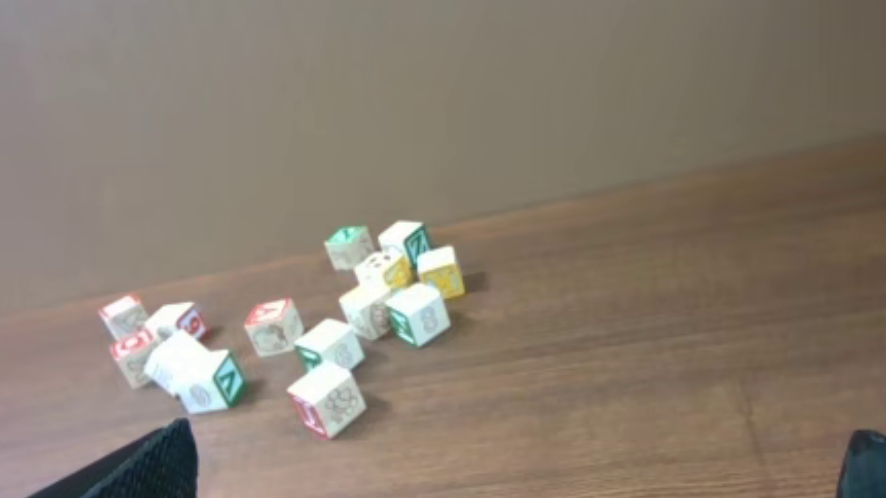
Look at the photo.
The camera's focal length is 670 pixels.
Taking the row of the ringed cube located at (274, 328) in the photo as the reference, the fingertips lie below it.
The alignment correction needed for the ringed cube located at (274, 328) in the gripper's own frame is 7.2 inches to the left and 8.3 inches down.
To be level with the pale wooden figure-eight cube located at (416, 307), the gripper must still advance 12.6 inches.
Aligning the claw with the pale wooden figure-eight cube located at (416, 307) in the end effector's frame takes 2.8 inches to the left and 7.0 inches down.
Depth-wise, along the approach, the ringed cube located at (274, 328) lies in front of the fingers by 13.5 inches.
